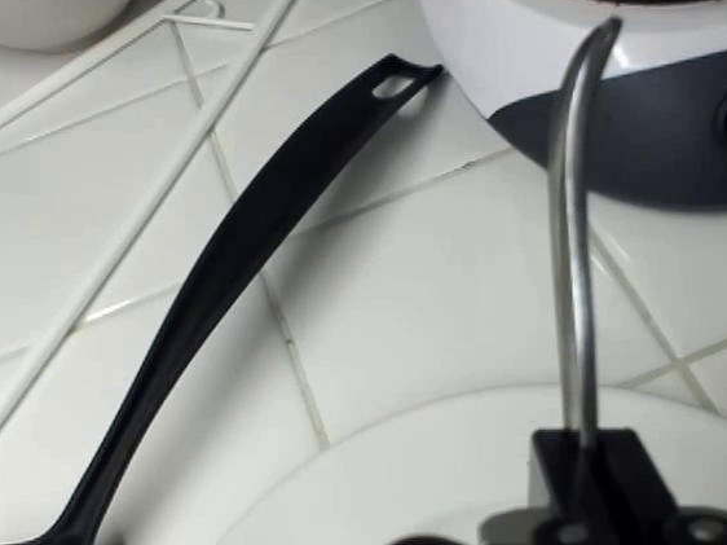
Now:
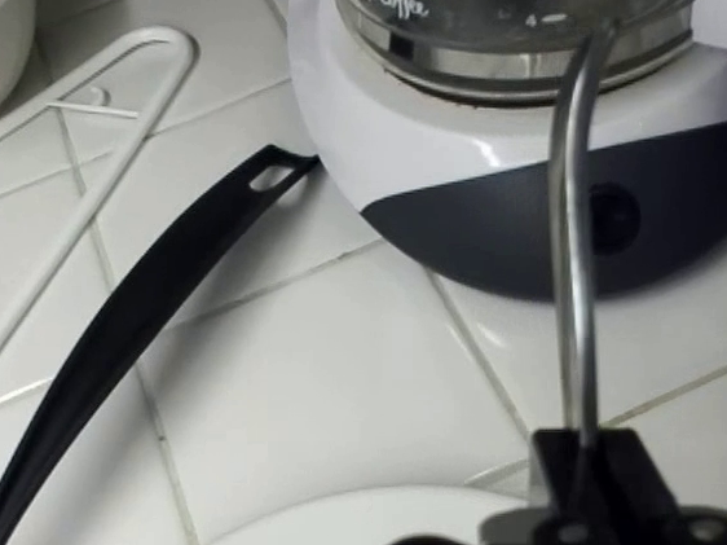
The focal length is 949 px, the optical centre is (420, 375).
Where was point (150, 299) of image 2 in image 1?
[281, 200]
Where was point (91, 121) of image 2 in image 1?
[206, 33]
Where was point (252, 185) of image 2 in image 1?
[375, 93]
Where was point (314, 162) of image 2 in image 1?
[437, 71]
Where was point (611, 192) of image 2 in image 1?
out of view
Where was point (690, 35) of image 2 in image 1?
out of view
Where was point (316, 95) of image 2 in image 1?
out of view
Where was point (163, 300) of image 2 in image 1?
[293, 202]
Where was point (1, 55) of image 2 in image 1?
out of view
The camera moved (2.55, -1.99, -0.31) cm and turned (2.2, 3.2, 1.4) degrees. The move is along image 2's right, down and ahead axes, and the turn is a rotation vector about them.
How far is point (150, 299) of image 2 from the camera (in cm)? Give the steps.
In image 1: (281, 200)
Lens distortion: small
Without the rotation = (281, 200) rotated by (-2.2, -3.2, -1.4) degrees = (224, 240)
Shift in x = 224 − 150 = 74 px
Pixels from centre = 224 − 420 = -196 px
Depth = (focal length × move right − pixels from centre × move ahead) / shift = (949 × 2.55 − (-196) × (-0.31)) / 74 = (2419.95 − 60.76) / 74 = 2359.19 / 74 = 31.9 cm
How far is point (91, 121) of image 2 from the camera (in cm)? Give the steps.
In image 1: (206, 33)
Lens distortion: small
Without the rotation = (206, 33) rotated by (-2.2, -3.2, -1.4) degrees = (145, 75)
Shift in x = 145 − 91 = 54 px
Pixels from centre = 145 − 420 = -275 px
Depth = (focal length × move right − pixels from centre × move ahead) / shift = (949 × 2.55 − (-275) × (-0.31)) / 54 = (2419.95 − 85.25) / 54 = 2334.7 / 54 = 43.2 cm
